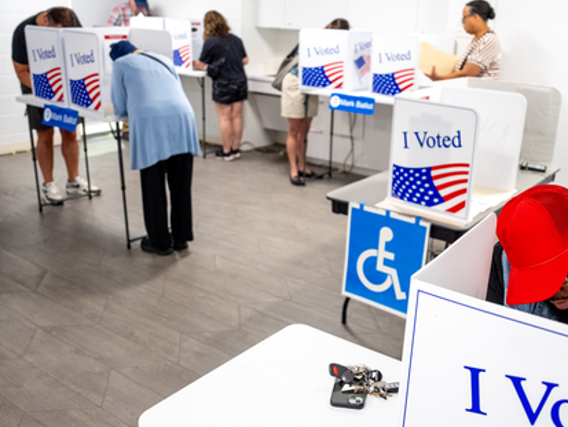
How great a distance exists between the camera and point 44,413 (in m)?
2.36

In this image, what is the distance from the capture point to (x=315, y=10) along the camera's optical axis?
239 inches

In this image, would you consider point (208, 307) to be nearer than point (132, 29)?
Yes

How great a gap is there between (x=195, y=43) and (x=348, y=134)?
1980 millimetres

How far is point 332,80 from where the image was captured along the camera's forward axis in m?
5.12

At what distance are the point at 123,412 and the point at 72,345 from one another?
2.04ft

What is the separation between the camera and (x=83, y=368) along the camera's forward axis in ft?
8.70

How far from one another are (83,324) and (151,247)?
96 cm

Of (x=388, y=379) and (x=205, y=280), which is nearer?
(x=388, y=379)

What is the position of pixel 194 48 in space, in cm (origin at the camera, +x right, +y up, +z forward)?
(-95, 179, 664)

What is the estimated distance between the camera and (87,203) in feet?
16.0

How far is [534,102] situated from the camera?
338 centimetres

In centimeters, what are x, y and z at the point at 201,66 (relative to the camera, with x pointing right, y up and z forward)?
(-86, 156, 650)

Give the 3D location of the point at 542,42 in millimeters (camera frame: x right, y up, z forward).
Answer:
(1933, 1281, 4286)

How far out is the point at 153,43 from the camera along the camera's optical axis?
4564 millimetres

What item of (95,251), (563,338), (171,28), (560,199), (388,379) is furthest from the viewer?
(171,28)

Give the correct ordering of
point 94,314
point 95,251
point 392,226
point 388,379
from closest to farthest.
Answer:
1. point 388,379
2. point 392,226
3. point 94,314
4. point 95,251

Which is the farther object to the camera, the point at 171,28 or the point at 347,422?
the point at 171,28

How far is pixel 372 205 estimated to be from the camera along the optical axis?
268cm

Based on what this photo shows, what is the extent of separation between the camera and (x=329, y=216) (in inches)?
183

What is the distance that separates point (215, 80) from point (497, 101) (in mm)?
3850

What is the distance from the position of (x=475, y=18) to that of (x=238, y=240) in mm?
2352

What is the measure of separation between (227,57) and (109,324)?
3583mm
